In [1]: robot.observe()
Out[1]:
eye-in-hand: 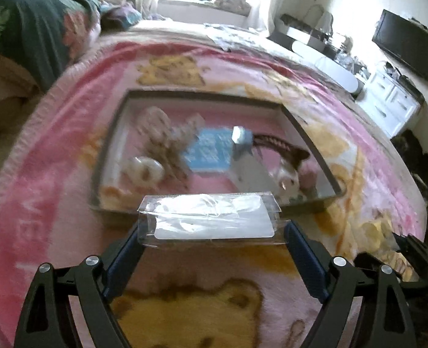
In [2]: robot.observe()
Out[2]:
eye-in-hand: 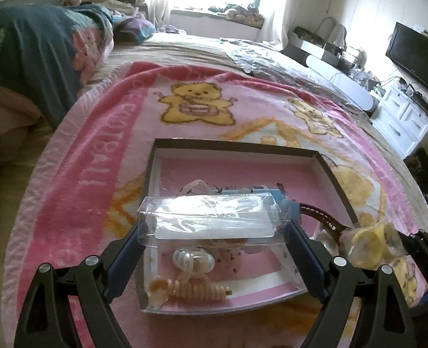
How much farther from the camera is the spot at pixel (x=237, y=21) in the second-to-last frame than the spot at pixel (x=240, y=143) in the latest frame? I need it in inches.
70.5
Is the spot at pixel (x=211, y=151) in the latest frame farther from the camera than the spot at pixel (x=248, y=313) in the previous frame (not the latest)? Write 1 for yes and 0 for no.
1
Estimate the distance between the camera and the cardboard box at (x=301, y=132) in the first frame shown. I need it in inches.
12.0
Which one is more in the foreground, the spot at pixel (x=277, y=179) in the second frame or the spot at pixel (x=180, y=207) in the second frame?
spot at pixel (x=180, y=207) in the second frame
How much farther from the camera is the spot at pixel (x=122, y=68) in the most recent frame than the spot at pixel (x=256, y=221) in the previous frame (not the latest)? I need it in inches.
13.0
